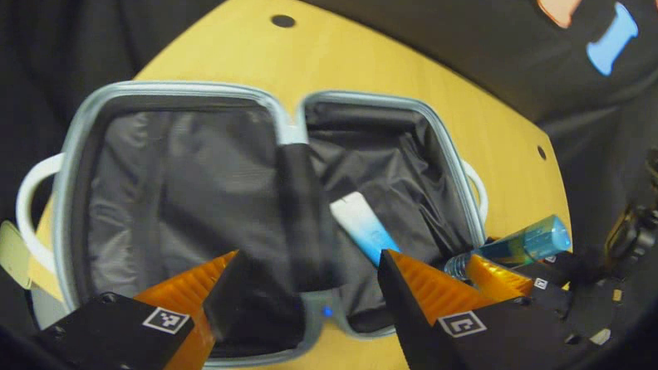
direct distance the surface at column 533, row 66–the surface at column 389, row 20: 40 centimeters
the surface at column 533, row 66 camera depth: 46 centimeters
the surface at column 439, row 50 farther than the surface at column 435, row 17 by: 8 centimeters
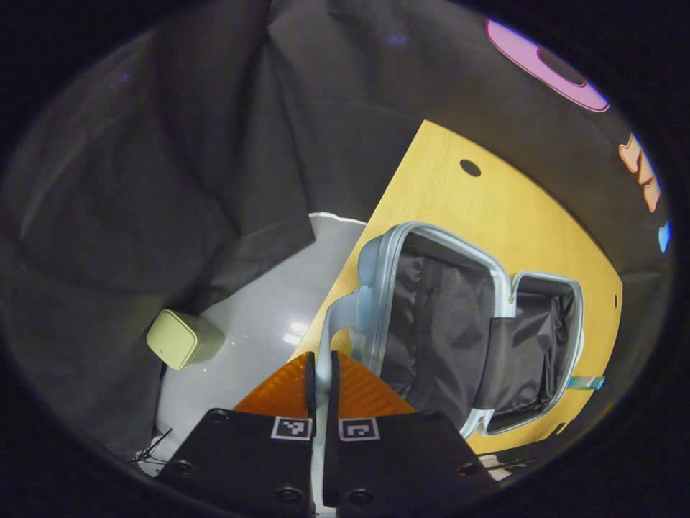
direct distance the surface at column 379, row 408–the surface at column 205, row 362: 108 centimeters
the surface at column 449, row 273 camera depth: 29 centimeters
